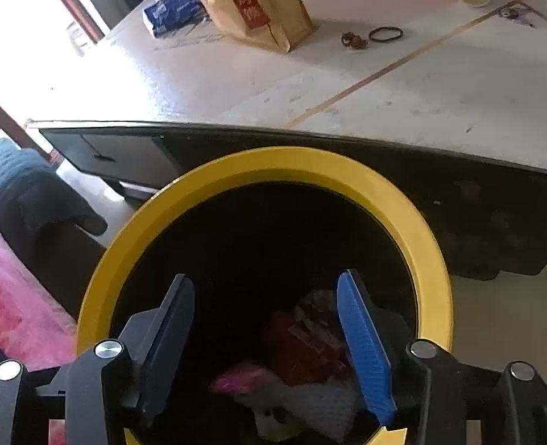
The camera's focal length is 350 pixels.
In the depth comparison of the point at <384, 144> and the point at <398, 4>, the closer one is the point at <384, 144>.
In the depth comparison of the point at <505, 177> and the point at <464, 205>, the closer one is the point at <505, 177>.
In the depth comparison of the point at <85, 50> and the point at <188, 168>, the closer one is the point at <188, 168>.
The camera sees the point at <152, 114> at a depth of 21.5 inches.
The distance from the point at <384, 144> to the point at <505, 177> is 5.3 inches.
